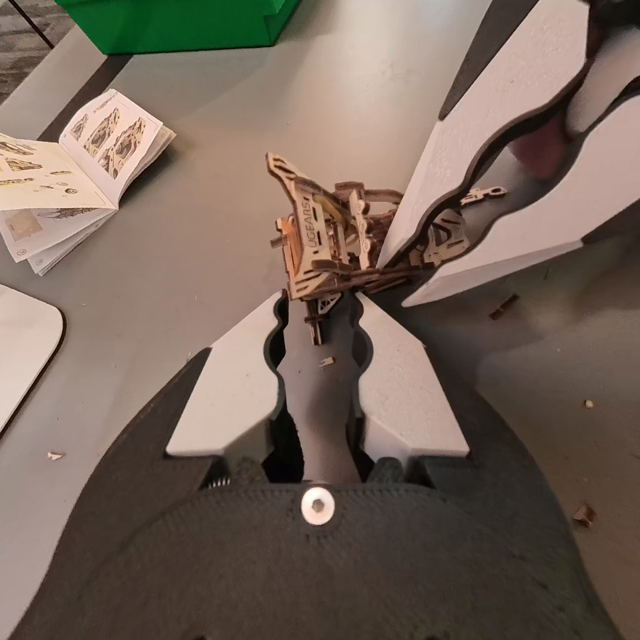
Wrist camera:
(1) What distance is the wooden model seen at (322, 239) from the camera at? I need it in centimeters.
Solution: The wooden model seen at (322, 239) has a depth from the camera of 10.8 cm.
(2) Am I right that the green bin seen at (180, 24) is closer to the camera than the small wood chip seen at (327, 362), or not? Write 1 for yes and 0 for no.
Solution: 0
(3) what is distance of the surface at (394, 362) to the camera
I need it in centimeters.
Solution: The surface at (394, 362) is at a depth of 8.7 cm.
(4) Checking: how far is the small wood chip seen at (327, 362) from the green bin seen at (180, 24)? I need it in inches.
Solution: The straight-line distance between the small wood chip seen at (327, 362) and the green bin seen at (180, 24) is 16.1 in.
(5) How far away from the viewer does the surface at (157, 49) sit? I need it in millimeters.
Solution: The camera sees the surface at (157, 49) at a depth of 332 mm.
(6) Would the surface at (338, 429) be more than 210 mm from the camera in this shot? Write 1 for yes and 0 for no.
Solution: 0
